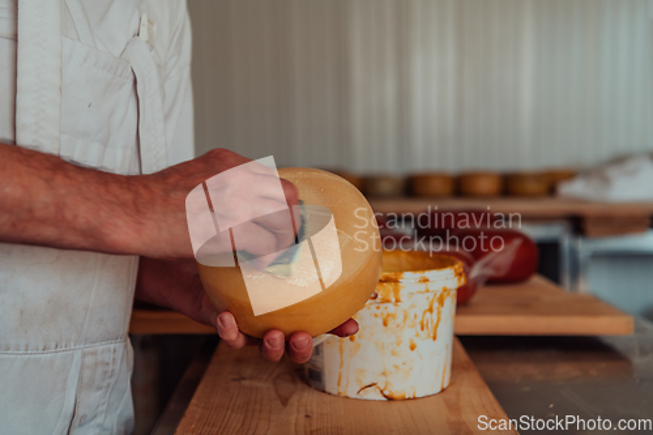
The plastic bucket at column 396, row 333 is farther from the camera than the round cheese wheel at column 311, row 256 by 15.2 cm.
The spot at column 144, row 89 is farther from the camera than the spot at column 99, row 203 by 21.8 cm.
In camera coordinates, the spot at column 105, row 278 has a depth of 85.4 cm.
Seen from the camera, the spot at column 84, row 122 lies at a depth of 81.8 cm.
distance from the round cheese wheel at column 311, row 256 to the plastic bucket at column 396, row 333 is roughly 19.9 cm
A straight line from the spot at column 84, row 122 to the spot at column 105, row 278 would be 16.9 cm long.
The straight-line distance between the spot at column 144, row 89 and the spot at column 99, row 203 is 25.5 cm.
